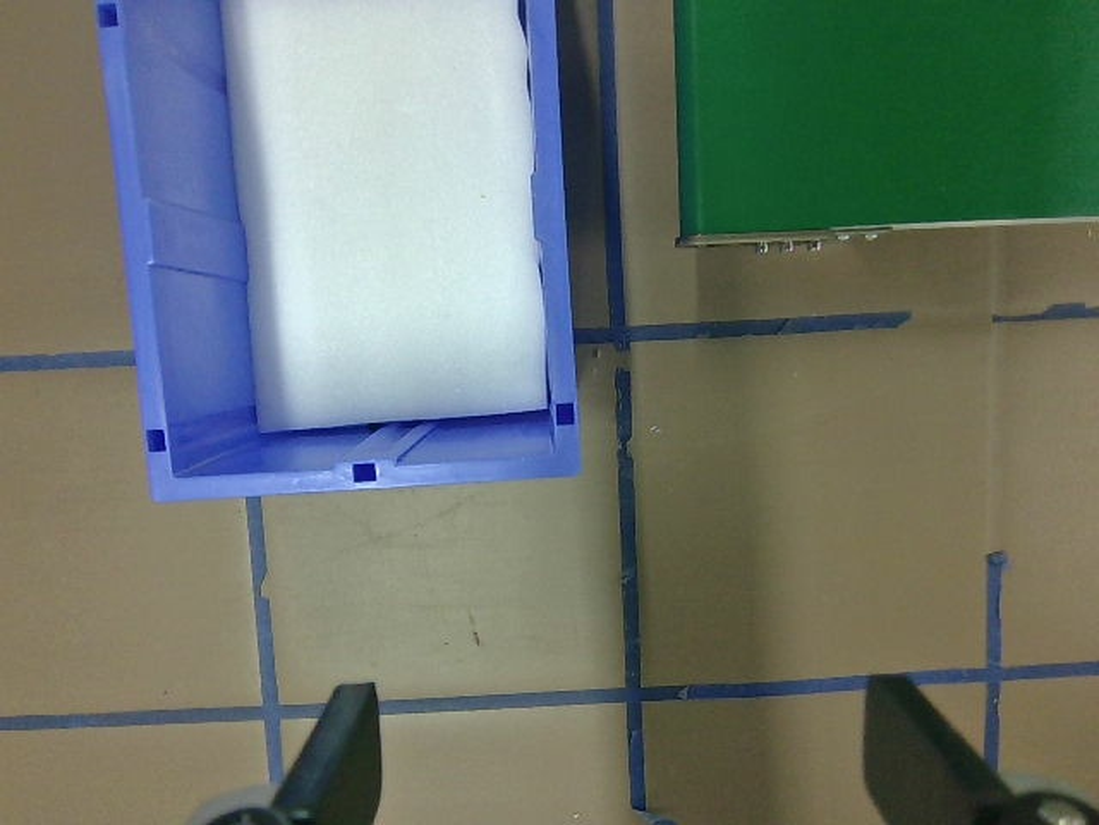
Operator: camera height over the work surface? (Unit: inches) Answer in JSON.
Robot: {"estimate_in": 19.8}
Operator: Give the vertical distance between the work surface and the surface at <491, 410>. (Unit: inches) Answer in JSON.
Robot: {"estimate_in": 1.5}
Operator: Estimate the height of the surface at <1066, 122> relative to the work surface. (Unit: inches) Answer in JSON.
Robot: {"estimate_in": 2.8}
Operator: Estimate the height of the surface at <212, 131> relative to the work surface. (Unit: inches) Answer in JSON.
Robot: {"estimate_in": 2.2}
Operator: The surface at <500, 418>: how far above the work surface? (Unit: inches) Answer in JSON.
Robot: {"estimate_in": 1.2}
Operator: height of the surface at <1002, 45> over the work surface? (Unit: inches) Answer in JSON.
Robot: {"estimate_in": 2.7}
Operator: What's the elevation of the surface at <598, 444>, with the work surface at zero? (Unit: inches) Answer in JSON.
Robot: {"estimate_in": 0.0}
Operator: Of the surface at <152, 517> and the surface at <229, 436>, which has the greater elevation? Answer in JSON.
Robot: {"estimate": "surface at <229, 436>"}
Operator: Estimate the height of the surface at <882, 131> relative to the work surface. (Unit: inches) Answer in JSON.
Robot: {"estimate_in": 2.7}
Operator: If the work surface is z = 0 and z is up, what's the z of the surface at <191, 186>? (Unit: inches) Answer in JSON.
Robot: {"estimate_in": 3.5}
